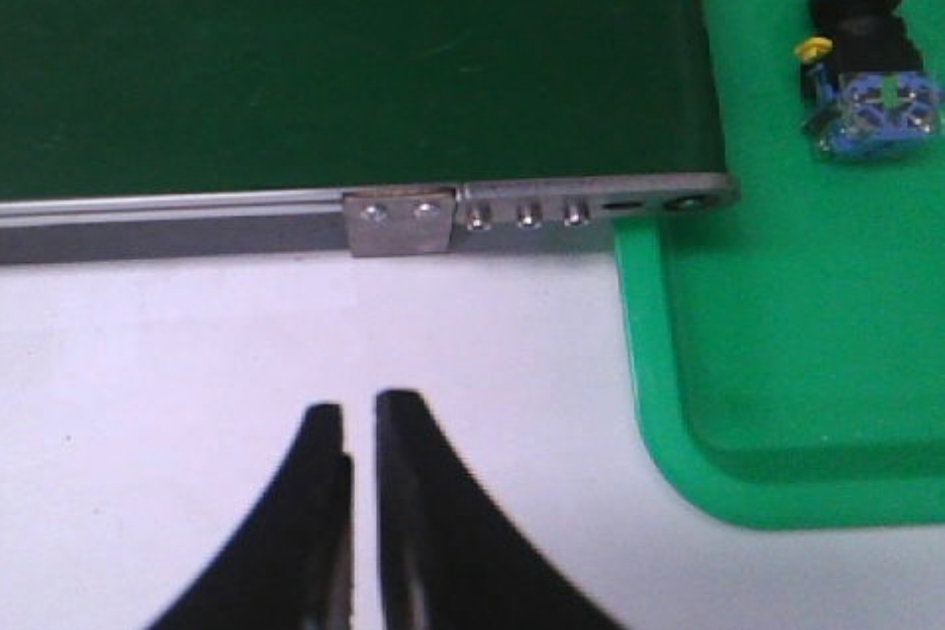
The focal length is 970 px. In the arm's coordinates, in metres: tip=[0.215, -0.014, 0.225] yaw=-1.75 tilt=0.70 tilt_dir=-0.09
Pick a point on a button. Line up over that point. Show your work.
Button: at (864, 44)
Going straight down, the gripper lands at: (422, 522)
Error right in the picture ~ 0.154 m
Error up in the picture ~ 0.146 m
Picture right, in the arm's axes = (cos(yaw), sin(yaw)) = (cos(-1.75), sin(-1.75)) = (-0.178, -0.984)
Picture up, in the arm's axes = (-sin(yaw), cos(yaw)) = (0.984, -0.178)
Move = error right * picture right + error up * picture up = 0.154 * (-0.178, -0.984) + 0.146 * (0.984, -0.178) = (0.116, -0.178) m
New position = tip + move = (0.215, -0.014) + (0.116, -0.178) = (0.331, -0.192) m
Length of the move = sqrt(0.116**2 + (-0.178)**2) = 0.212 m
Lined up before moving (within 0.02 m)? 0.212 >= 0.02, so no
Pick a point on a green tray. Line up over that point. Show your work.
Green tray: at (755, 407)
Going straight down, the gripper lands at: (422, 522)
Error right in the picture ~ 0.110 m
Error up in the picture ~ 0.032 m
Picture right, in the arm's axes = (cos(yaw), sin(yaw)) = (cos(-1.75), sin(-1.75)) = (-0.178, -0.984)
Picture up, in the arm's axes = (-sin(yaw), cos(yaw)) = (0.984, -0.178)
Move = error right * picture right + error up * picture up = 0.110 * (-0.178, -0.984) + 0.032 * (0.984, -0.178) = (0.012, -0.114) m
New position = tip + move = (0.215, -0.014) + (0.012, -0.114) = (0.227, -0.128) m
Length of the move = sqrt(0.012**2 + (-0.114)**2) = 0.115 m
Lined up before moving (within 0.02 m)? 0.115 >= 0.02, so no
